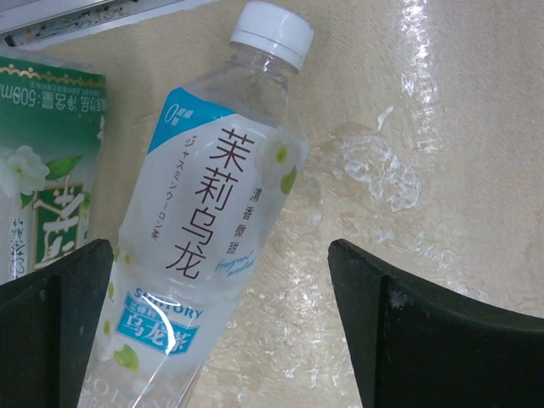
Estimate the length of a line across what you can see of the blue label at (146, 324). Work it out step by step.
Physical span ≈ 3.1 cm
Opposite edges: (123, 313), (189, 345)
Span in pixels = sqrt((189 - 123)^2 + (345 - 313)^2) = 73 px
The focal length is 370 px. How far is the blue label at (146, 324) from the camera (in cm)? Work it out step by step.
Depth = focal length * physical span / span in pixels = 370 * 3.1 / 73 = 15.7 cm
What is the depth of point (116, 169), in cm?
20.0
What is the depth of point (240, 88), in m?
0.131
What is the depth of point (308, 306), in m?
0.212
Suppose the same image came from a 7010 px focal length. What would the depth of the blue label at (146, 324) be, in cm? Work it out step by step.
Depth = focal length * physical span / span in pixels = 7010 * 3.1 / 73 = 297.7 cm
